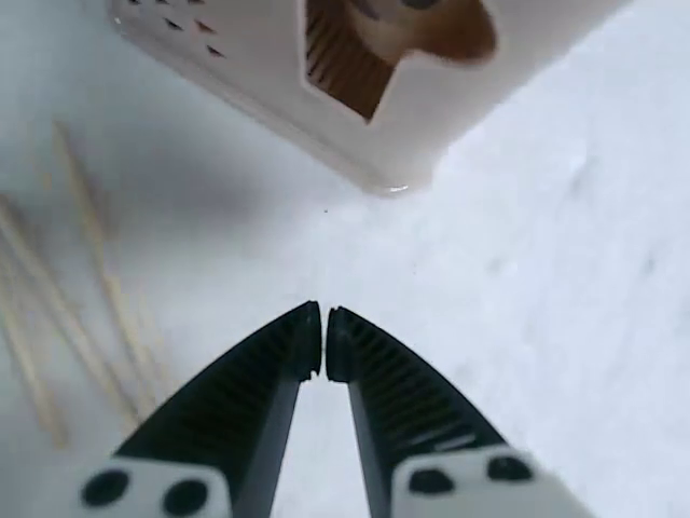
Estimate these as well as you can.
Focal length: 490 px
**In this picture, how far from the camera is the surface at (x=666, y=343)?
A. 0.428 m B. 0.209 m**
B

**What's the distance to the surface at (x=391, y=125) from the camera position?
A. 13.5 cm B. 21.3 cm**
A

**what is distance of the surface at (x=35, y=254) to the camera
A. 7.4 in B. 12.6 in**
A

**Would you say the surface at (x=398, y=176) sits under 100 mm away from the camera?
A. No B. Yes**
A

